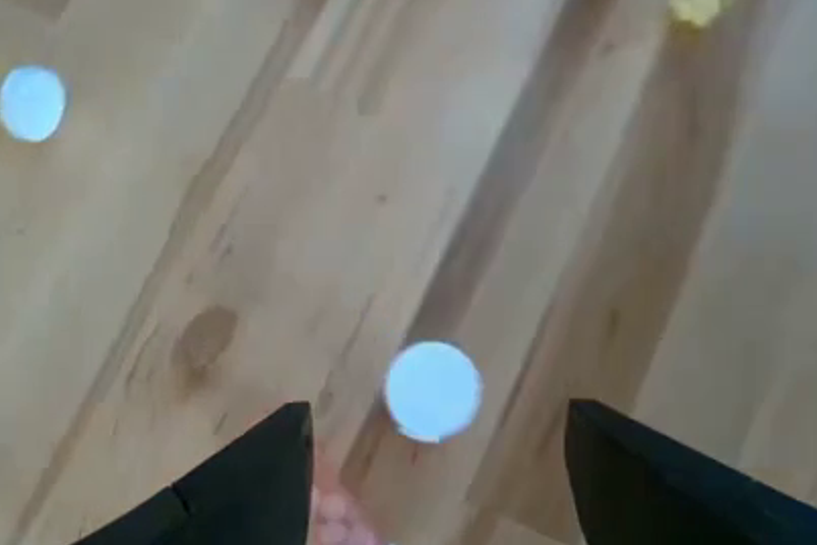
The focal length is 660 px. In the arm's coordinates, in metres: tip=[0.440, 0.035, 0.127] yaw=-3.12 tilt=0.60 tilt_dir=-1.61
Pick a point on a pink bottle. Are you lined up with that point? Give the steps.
Pink bottle: pixel (344, 543)
Where the gripper would land if lowered straight down: (399, 451)
Offset right in the image ≈ -0.019 m
Offset up in the image ≈ -0.033 m
Image right, in the arm's axes = (cos(yaw), sin(yaw)) = (cos(-3.12), sin(-3.12)) = (-1.000, -0.022)
Image up, in the arm's axes = (-sin(yaw), cos(yaw)) = (0.022, -1.000)
Move = offset right · image right + offset up · image up = -0.019 · (-1.000, -0.022) + (-0.033) · (0.022, -1.000) = (0.018, 0.033) m
New position = tip + move = (0.440, 0.035) + (0.018, 0.033) = (0.458, 0.068) m
Length of the move = √(0.018² + 0.033²) = 0.038 m
Lined up (within 0.02 m)? 0.038 ≥ 0.02, so no
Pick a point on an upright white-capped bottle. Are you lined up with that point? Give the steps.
Upright white-capped bottle: pixel (433, 393)
Where the gripper would land if lowered straight down: (399, 451)
Offset right in the image ≈ 0.005 m
Offset up in the image ≈ 0.013 m
Image right, in the arm's axes = (cos(yaw), sin(yaw)) = (cos(-3.12), sin(-3.12)) = (-1.000, -0.022)
Image up, in the arm's axes = (-sin(yaw), cos(yaw)) = (0.022, -1.000)
Move = offset right · image right + offset up · image up = 0.005 · (-1.000, -0.022) + 0.013 · (0.022, -1.000) = (-0.005, -0.013) m
New position = tip + move = (0.440, 0.035) + (-0.005, -0.013) = (0.435, 0.022) m
Length of the move = √((-0.005)² + (-0.013)²) = 0.014 m
Lined up (within 0.02 m)? 0.014 < 0.02, so yes
